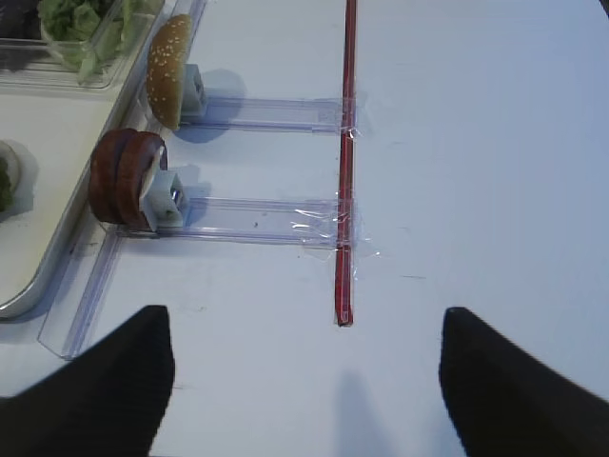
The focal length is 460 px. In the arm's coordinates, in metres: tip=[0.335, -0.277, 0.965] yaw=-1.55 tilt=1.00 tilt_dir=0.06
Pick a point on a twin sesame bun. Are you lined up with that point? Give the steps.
Twin sesame bun: pixel (166, 69)
Spot straight below the gripper: (321, 453)
Gap right in the image ≈ -0.104 m
Gap up in the image ≈ 0.233 m
Image right, in the arm's axes = (cos(yaw), sin(yaw)) = (cos(-1.55), sin(-1.55)) = (0.021, -1.000)
Image up, in the arm's axes = (-sin(yaw), cos(yaw)) = (1.000, 0.021)
Move = gap right × image right + gap up × image up = -0.104 × (0.021, -1.000) + 0.233 × (1.000, 0.021) = (0.231, 0.109) m
Target = tip + move = (0.335, -0.277) + (0.231, 0.109) = (0.566, -0.168) m
Length of the move = √(0.231² + 0.109²) = 0.255 m
Lined up (within 0.02 m)? 0.255 ≥ 0.02, so no
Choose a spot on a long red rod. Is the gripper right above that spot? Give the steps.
Long red rod: pixel (344, 162)
Spot straight below the gripper: (321, 453)
Gap right in the image ≈ 0.022 m
Gap up in the image ≈ 0.213 m
Image right, in the arm's axes = (cos(yaw), sin(yaw)) = (cos(-1.55), sin(-1.55)) = (0.021, -1.000)
Image up, in the arm's axes = (-sin(yaw), cos(yaw)) = (1.000, 0.021)
Move = gap right × image right + gap up × image up = 0.022 × (0.021, -1.000) + 0.213 × (1.000, 0.021) = (0.213, -0.018) m
Target = tip + move = (0.335, -0.277) + (0.213, -0.018) = (0.548, -0.295) m
Length of the move = √(0.213² + (-0.018)²) = 0.214 m
Lined up (within 0.02 m)? 0.214 ≥ 0.02, so no
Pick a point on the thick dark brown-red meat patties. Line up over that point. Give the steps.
Thick dark brown-red meat patties: pixel (129, 178)
Spot straight below the gripper: (321, 453)
Gap right in the image ≈ -0.117 m
Gap up in the image ≈ 0.147 m
Image right, in the arm's axes = (cos(yaw), sin(yaw)) = (cos(-1.55), sin(-1.55)) = (0.021, -1.000)
Image up, in the arm's axes = (-sin(yaw), cos(yaw)) = (1.000, 0.021)
Move = gap right × image right + gap up × image up = -0.117 × (0.021, -1.000) + 0.147 × (1.000, 0.021) = (0.145, 0.120) m
Target = tip + move = (0.335, -0.277) + (0.145, 0.120) = (0.480, -0.157) m
Length of the move = √(0.145² + 0.120²) = 0.188 m
Lined up already (within 0.02 m)? 0.188 ≥ 0.02, so no
